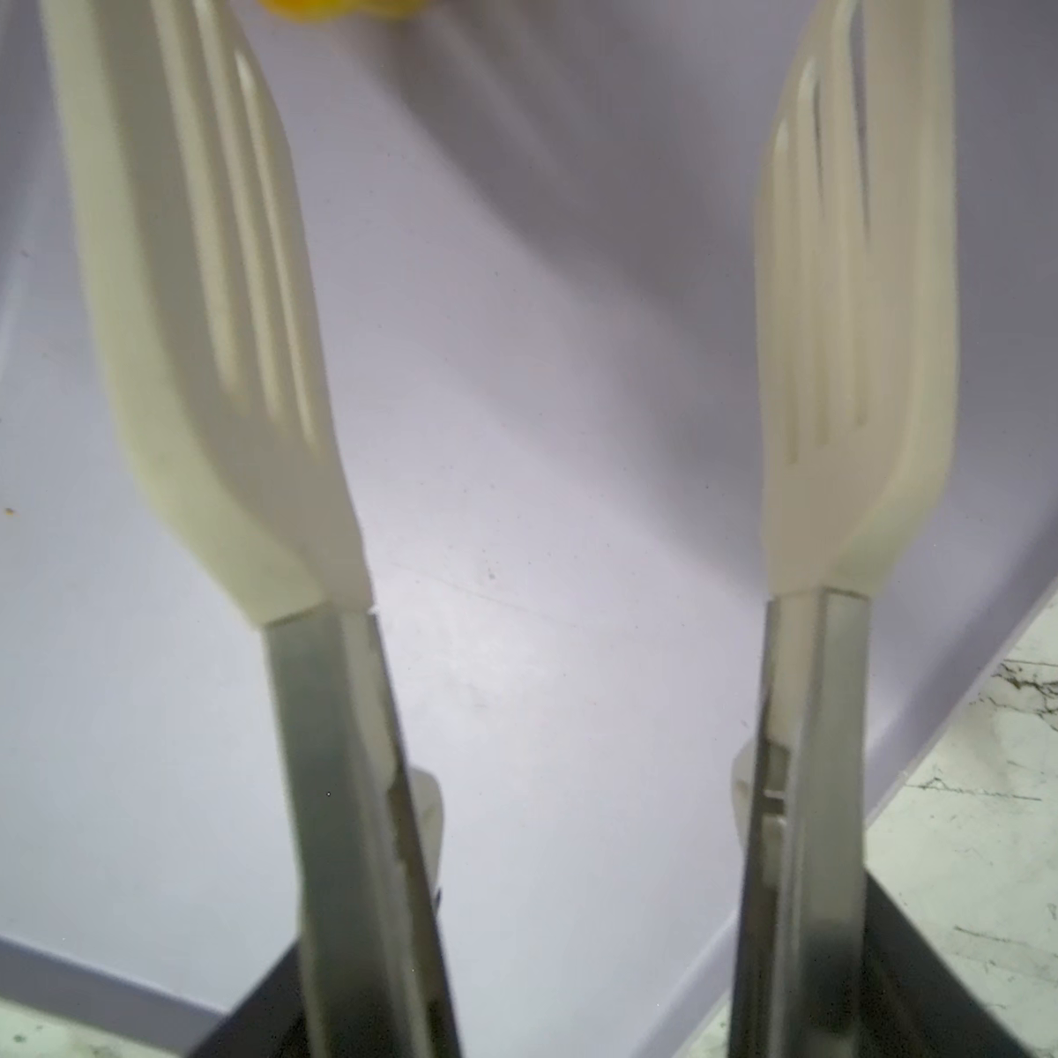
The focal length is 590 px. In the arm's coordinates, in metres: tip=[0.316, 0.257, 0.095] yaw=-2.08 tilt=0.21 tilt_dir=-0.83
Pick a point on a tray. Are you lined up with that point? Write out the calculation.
Tray: at (50, 846)
Where the gripper would land: (591, 622)
Error right in the picture ≈ -0.167 m
Error up in the picture ≈ -0.069 m
Picture right, in the arm's axes = (cos(yaw), sin(yaw)) = (cos(-2.08), sin(-2.08)) = (-0.487, -0.873)
Picture up, in the arm's axes = (-sin(yaw), cos(yaw)) = (0.873, -0.487)
Move = error right × picture right + error up × picture up = -0.167 × (-0.487, -0.873) + (-0.069) × (0.873, -0.487) = (0.021, 0.179) m
New position = tip + move = (0.316, 0.257) + (0.021, 0.179) = (0.337, 0.436) m
Distance to move = √(0.021² + 0.179²) = 0.180 m
Lined up (within 0.02 m)? 0.180 ≥ 0.02, so no
